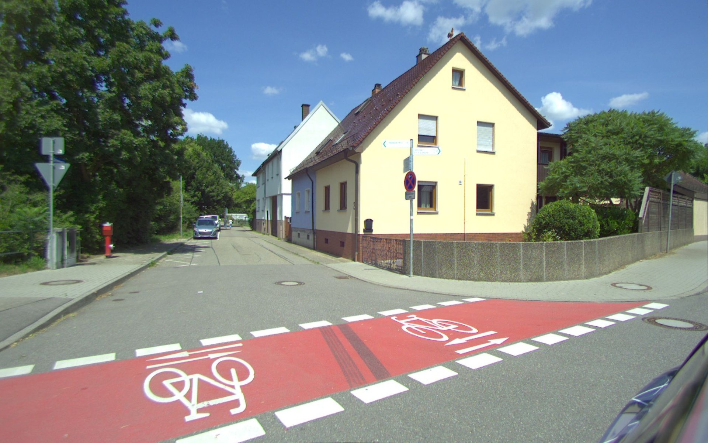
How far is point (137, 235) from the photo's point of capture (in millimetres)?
19292

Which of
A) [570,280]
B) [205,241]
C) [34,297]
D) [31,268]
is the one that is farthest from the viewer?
[205,241]

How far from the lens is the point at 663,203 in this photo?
550 inches

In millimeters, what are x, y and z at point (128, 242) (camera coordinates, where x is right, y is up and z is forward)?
(-11343, -1262, 18834)

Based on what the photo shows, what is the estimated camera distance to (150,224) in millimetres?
21472

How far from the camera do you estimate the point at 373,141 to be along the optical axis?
14.5 meters

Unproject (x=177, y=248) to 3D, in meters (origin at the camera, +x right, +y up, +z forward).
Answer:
(-9.11, -1.57, 19.46)

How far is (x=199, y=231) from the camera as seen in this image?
27651 millimetres

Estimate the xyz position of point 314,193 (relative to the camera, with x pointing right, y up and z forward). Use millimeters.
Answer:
(-1911, 1274, 20159)

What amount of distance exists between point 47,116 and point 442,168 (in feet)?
47.5

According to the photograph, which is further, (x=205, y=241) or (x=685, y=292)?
(x=205, y=241)

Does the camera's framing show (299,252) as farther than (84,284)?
Yes

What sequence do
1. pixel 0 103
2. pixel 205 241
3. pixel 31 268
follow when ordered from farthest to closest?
pixel 205 241 > pixel 0 103 > pixel 31 268

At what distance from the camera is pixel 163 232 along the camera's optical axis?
27.4 meters

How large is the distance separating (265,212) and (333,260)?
75.9ft

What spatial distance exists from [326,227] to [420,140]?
20.2 ft

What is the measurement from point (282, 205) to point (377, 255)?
1713cm

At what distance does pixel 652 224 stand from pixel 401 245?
9.09m

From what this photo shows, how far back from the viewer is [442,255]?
388 inches

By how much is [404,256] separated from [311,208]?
409 inches

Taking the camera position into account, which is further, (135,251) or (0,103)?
(135,251)

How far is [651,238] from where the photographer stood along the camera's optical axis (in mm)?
12367

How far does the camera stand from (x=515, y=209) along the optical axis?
666 inches
